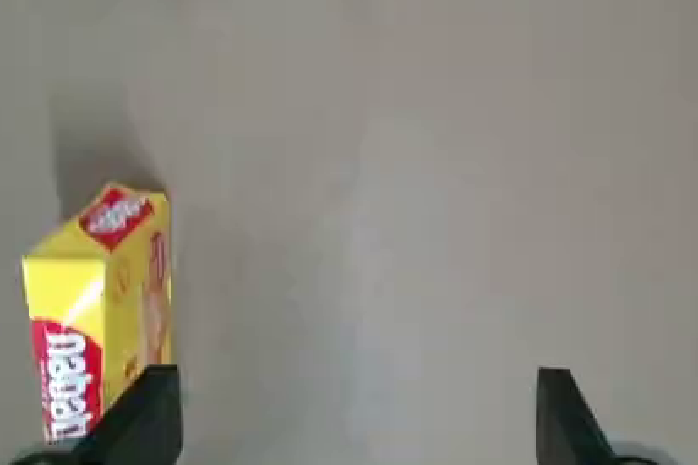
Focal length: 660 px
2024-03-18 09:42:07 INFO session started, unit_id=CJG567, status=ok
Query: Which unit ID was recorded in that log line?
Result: The unit ID is CJG567.
Query: Where does the box at pixel (98, 311) sit laterally compared with the fingertips?
Result: Left 0.126 m.
Query: The box at pixel (98, 311) is how far from the camera?
Result: 0.290 m.
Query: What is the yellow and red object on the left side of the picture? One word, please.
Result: Box
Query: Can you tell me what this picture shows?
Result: A yellow and red Nabati box sits on a plain greyish surface, with two dark gripper fingers reaching in from the bottom edge.
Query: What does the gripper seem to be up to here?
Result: It seems to be approaching an item on a plain surface, perhaps to pick it up.
